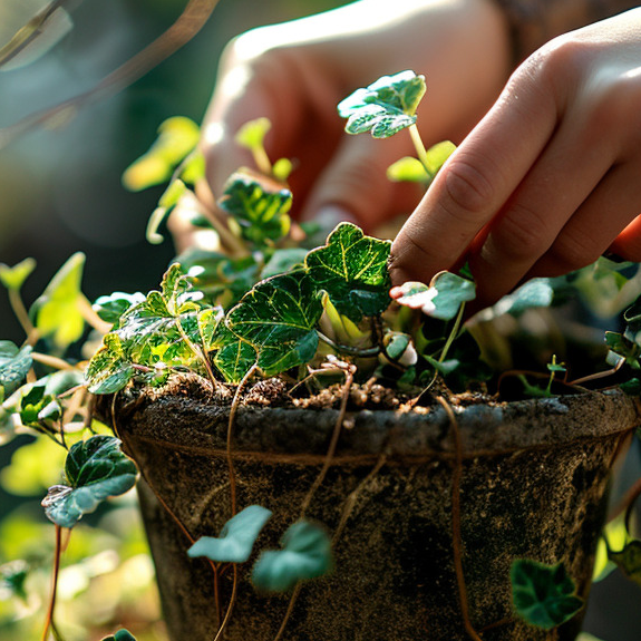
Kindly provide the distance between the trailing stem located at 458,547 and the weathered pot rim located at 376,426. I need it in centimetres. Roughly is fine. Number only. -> 5
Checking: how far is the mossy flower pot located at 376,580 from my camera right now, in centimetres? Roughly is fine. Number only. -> 30
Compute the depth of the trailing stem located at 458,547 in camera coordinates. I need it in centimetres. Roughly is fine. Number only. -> 29
